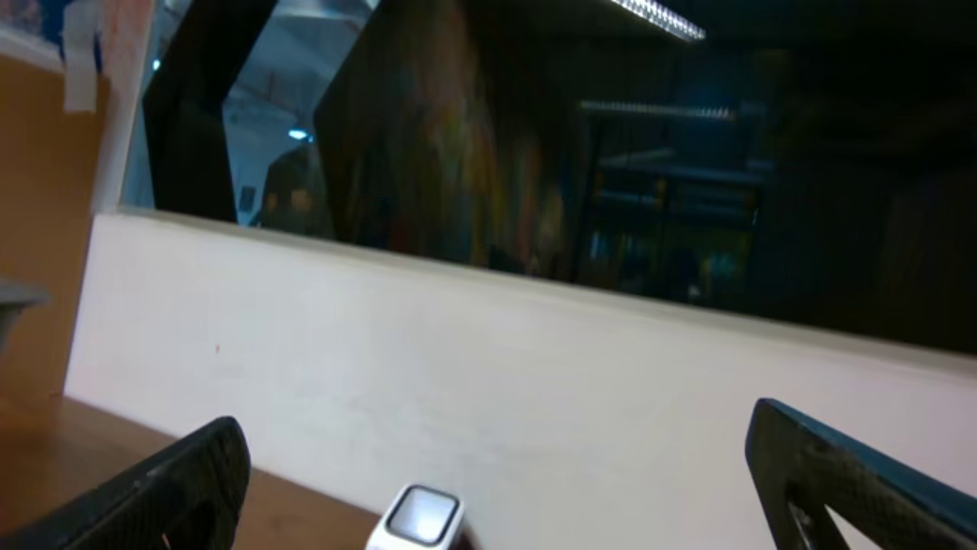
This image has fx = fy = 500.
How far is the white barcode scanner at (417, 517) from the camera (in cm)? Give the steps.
Real span ≈ 9.3 cm
Opposite edges: (382, 517), (461, 517)
Span in pixels = 461 − 382 = 79 px
Depth = focal length × real span ÷ span in pixels = 500 × 9.3 ÷ 79 = 58.9 cm
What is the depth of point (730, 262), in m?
0.611
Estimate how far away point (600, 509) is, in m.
0.623
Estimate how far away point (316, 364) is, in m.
0.763
